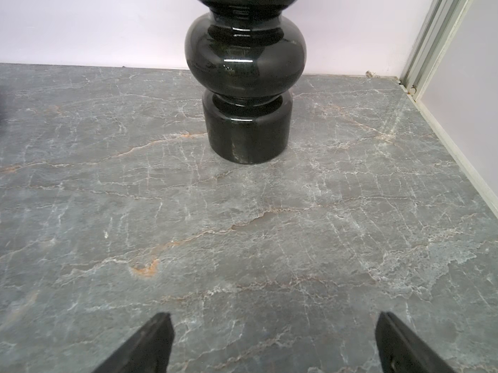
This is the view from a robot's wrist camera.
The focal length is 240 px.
1. How far left/right, up/down and in/out from the fingertips is the black plant pot at pixel (244,79) in centimetres? Roughly is fine. Just the number. Positive means right and down and forward.
-2, -8, +14
